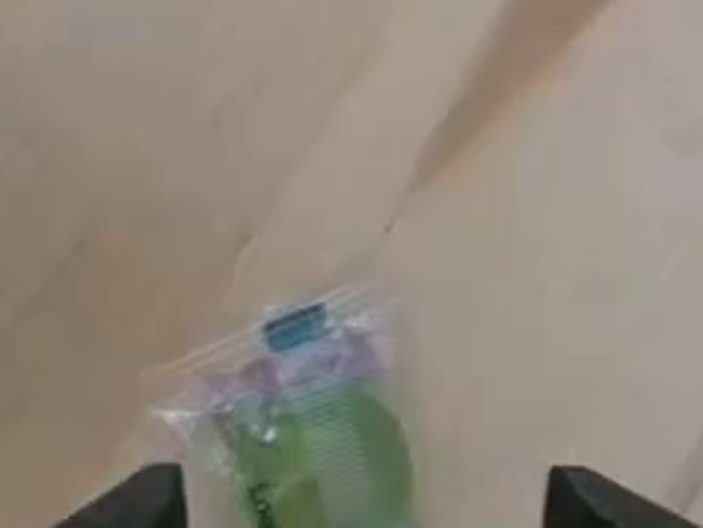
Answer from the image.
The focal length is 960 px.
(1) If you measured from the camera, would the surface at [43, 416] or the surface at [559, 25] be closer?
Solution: The surface at [43, 416]
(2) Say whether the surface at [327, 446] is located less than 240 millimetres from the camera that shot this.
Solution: Yes
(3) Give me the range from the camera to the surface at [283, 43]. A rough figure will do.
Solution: 133 millimetres
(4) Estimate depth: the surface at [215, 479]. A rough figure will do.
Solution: 137 millimetres
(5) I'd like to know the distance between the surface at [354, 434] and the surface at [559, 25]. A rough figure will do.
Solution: 69 millimetres
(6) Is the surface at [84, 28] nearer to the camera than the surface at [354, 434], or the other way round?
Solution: The surface at [84, 28]
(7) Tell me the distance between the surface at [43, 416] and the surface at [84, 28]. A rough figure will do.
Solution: 51 millimetres
